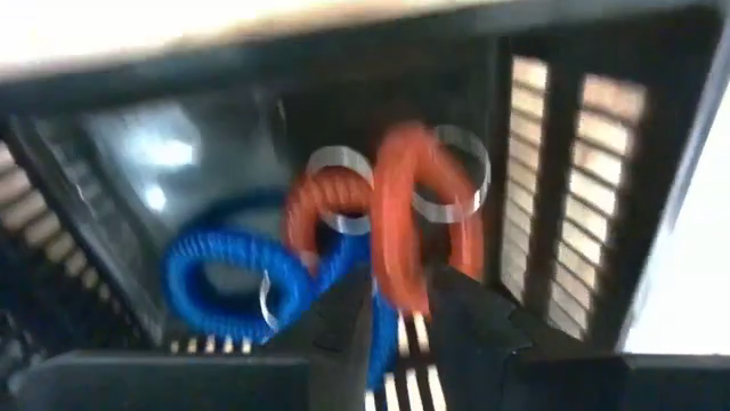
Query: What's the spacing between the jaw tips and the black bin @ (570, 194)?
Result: 4.9 cm, roughly.
